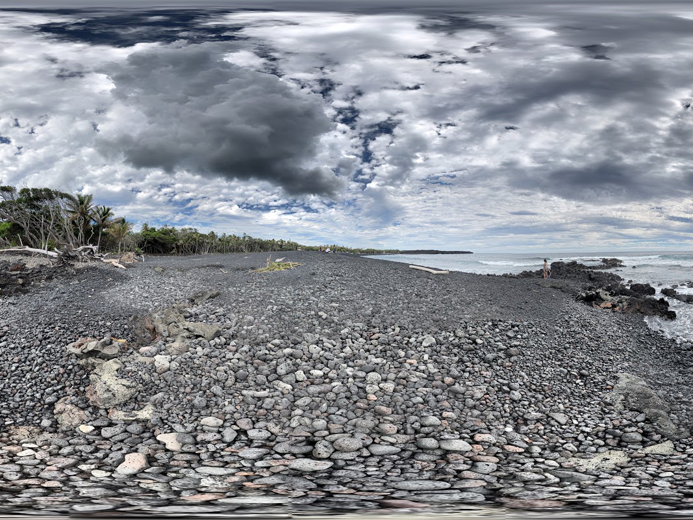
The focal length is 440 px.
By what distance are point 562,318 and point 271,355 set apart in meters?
6.47

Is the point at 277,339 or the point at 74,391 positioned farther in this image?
the point at 277,339

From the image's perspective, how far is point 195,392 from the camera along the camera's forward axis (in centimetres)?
526

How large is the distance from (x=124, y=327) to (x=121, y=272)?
22.5ft

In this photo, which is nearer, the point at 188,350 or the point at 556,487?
the point at 556,487

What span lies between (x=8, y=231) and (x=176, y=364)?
3051 cm

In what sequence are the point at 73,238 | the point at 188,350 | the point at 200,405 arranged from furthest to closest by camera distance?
the point at 73,238 > the point at 188,350 > the point at 200,405

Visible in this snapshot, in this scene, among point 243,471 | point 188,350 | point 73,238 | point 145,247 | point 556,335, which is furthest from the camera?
point 145,247

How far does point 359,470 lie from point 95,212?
832 inches

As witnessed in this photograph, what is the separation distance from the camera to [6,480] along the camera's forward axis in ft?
11.5

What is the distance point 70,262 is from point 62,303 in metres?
7.72

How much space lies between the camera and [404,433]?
4399 mm

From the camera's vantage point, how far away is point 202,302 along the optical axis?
879 centimetres

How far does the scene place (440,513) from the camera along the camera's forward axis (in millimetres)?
2304

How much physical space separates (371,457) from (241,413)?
164cm

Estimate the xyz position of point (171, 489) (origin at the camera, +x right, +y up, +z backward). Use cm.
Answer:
(-116, -154, -311)

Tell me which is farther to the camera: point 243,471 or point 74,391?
point 74,391

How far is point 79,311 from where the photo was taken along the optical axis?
936cm

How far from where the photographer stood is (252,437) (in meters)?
4.35

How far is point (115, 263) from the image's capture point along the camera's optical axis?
1676 cm

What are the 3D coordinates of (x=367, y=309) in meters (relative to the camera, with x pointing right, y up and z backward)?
(0.43, -0.90, -8.15)

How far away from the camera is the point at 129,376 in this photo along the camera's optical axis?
566 cm

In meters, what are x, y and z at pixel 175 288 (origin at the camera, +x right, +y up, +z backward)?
(-3.88, -0.67, -10.63)
